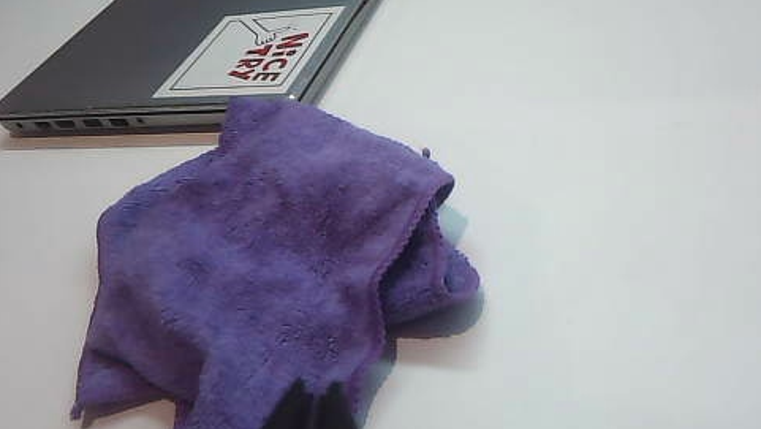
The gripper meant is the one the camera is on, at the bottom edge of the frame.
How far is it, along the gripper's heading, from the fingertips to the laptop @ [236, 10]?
0.396 m
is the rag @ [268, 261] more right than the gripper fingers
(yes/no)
no
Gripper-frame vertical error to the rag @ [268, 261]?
down: 0.107 m
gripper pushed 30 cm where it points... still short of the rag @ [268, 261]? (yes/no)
no
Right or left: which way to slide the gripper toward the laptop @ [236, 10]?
left
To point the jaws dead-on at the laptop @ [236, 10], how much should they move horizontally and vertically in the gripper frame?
left: 0.101 m; down: 0.103 m
